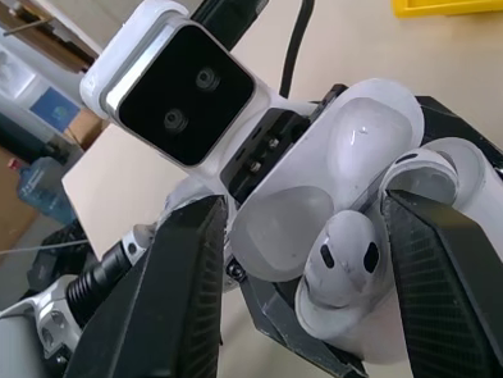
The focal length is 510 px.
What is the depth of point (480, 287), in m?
0.07
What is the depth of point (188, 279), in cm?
6.8
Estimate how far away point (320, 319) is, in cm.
11.5
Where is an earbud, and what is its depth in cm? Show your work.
Location: (343, 259)
Edges: (329, 305), (360, 213)
Apparent span = sqrt((360 - 329)^2 + (305 - 213)^2) = 97 px
Real span: about 2.1 cm
Distance from the camera = focal length * real span / apparent span = 510 * 2.1 / 97 = 11.0 cm
